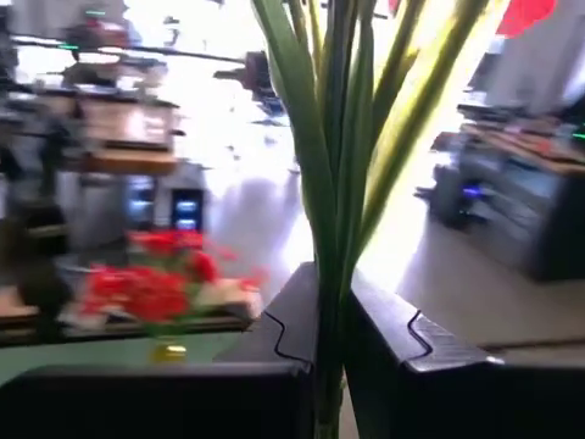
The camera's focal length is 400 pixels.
Is the camera closer to the point at <244, 89> than to the point at <506, 261>?
(1) No
(2) Yes
Answer: 1
Tell me the distance from the viewpoint to the point at <81, 201>.
(1) 2.78 m
(2) 0.73 m
(3) 1.43 m
(4) 5.43 m
Answer: 1
In this picture, how far from the camera is the point at <564, 137>?
(1) 1.95 m
(2) 3.22 m
Answer: 2
distance from camera to the point at <541, 264>?
(1) 4.88 m
(2) 2.88 m
Answer: 2
Depth estimate for the point at <284, 227>, please.
(1) 5.49 m
(2) 3.16 m
Answer: 2
